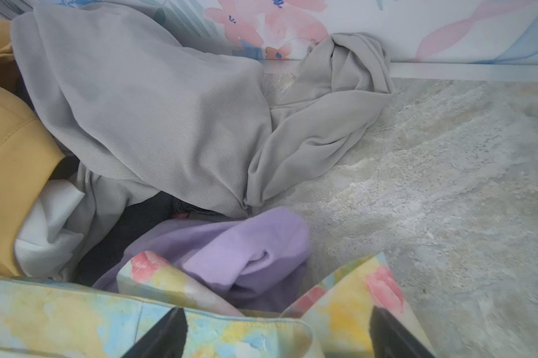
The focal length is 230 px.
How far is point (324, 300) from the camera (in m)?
0.156
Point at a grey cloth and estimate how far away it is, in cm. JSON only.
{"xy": [151, 118], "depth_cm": 19.3}
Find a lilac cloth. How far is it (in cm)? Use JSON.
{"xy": [244, 247], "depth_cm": 15.8}
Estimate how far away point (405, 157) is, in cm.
21.5
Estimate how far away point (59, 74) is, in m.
0.203
